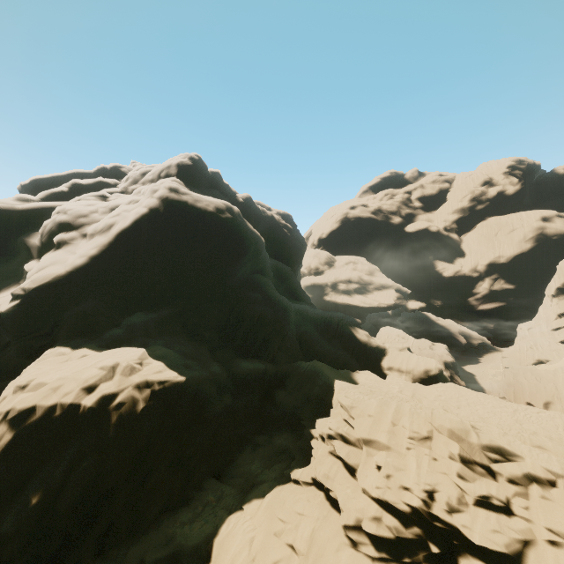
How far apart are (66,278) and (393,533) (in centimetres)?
2536

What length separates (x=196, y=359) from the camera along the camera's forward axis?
20.8 meters

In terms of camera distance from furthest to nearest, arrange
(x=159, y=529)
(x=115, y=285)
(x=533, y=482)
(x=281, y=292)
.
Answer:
(x=281, y=292)
(x=115, y=285)
(x=159, y=529)
(x=533, y=482)

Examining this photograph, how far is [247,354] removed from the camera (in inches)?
984

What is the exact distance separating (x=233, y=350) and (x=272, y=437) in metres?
8.33

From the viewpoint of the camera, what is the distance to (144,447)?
44.0ft

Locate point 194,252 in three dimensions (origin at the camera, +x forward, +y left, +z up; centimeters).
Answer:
(2684, 835, 281)

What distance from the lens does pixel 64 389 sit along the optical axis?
1385cm

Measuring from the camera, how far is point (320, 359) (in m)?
31.6

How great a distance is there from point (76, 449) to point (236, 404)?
9348 mm

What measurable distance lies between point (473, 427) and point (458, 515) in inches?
174

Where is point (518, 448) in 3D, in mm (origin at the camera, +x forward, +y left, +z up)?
(12844, -10777, -7566)

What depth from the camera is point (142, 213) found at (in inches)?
1043

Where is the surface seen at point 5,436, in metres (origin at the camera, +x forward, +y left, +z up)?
(12.48, 12.22, -6.84)

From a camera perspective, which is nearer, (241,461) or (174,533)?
(174,533)

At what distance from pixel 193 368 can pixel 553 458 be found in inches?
743

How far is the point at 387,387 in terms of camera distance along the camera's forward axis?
68.7 ft

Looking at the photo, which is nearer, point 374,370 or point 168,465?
point 168,465

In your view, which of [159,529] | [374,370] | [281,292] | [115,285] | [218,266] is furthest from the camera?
[281,292]

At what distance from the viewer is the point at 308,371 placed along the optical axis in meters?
23.7

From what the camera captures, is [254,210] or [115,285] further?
[254,210]

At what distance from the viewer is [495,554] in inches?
379

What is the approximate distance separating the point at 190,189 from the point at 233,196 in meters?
15.7
